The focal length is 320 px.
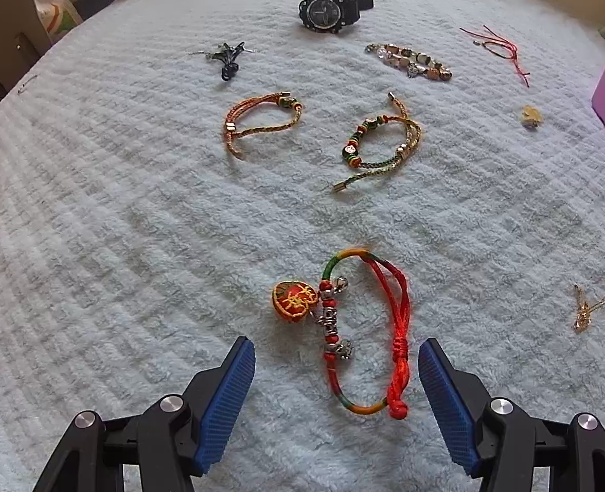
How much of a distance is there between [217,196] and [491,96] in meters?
0.250

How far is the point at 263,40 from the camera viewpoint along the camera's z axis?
0.288m

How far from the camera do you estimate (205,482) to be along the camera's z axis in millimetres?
103

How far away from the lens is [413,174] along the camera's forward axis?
18.0 cm

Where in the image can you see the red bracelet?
(368,330)

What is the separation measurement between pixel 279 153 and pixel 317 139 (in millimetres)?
27

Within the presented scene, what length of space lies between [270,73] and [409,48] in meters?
0.152

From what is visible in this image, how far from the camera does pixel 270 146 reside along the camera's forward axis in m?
0.196

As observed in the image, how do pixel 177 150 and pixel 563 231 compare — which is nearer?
pixel 563 231

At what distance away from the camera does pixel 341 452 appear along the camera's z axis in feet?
0.355

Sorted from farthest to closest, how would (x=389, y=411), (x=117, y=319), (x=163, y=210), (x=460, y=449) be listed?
(x=163, y=210) → (x=117, y=319) → (x=389, y=411) → (x=460, y=449)

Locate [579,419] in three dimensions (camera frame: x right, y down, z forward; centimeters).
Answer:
(7.6, 4.8, 5.2)

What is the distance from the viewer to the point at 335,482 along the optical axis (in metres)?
0.101

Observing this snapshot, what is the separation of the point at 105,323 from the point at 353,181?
0.159 meters

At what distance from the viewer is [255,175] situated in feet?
0.601

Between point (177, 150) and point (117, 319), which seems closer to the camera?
point (117, 319)

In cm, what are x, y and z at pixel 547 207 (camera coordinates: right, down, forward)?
(16.2, -2.9, 16.4)

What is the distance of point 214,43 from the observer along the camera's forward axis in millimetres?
298
